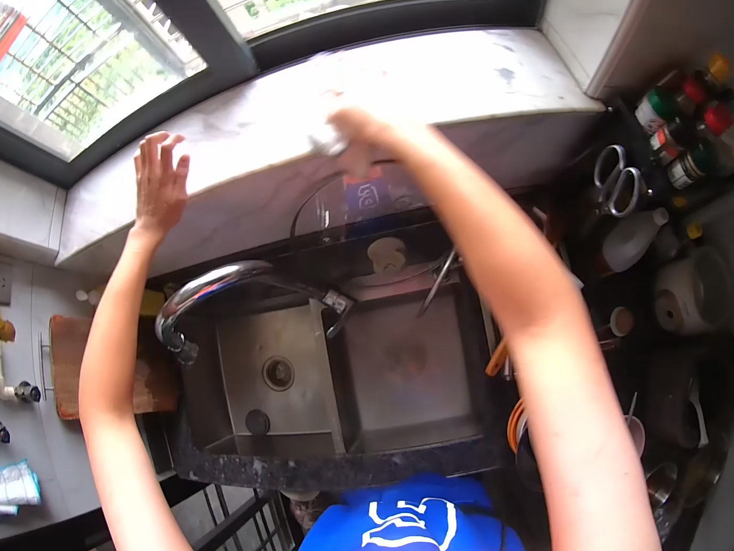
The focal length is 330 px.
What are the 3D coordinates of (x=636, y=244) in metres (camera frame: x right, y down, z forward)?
(0.457, -0.055, 0.408)

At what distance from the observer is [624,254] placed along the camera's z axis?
0.427 metres

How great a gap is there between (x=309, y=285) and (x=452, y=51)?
50.8 centimetres

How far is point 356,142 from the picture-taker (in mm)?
347

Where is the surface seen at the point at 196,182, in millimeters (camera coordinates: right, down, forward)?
(-234, -128, 389)

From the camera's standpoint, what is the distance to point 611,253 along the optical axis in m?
0.458

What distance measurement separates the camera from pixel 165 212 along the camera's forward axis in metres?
0.351

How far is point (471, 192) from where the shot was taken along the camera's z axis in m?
0.257

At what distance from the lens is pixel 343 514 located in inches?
13.27

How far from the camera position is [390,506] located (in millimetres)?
344

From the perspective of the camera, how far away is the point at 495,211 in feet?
0.805

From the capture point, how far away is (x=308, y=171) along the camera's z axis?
44.3cm

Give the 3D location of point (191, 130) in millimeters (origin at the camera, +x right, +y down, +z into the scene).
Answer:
(-271, -226, 413)
